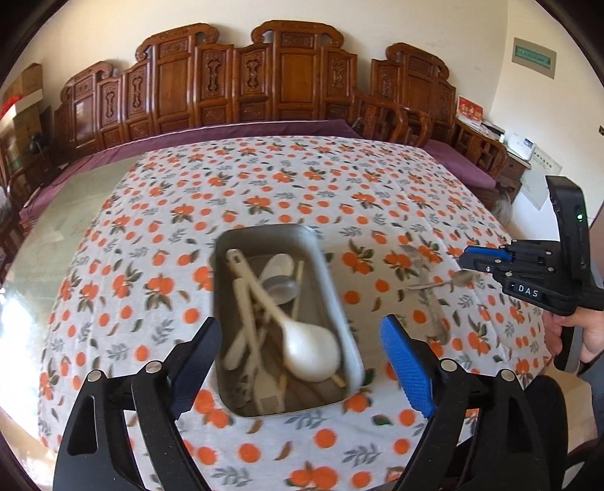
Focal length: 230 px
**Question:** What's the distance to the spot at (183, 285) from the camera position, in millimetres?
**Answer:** About 276 millimetres.

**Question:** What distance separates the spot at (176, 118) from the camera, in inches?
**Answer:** About 39.7 inches.

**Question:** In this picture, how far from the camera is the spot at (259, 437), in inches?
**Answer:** About 6.6 inches.

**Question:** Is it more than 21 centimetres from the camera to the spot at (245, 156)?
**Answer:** Yes.

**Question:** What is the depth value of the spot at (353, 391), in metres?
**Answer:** About 0.171 metres.

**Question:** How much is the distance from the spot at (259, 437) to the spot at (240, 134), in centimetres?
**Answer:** About 110.7 centimetres.

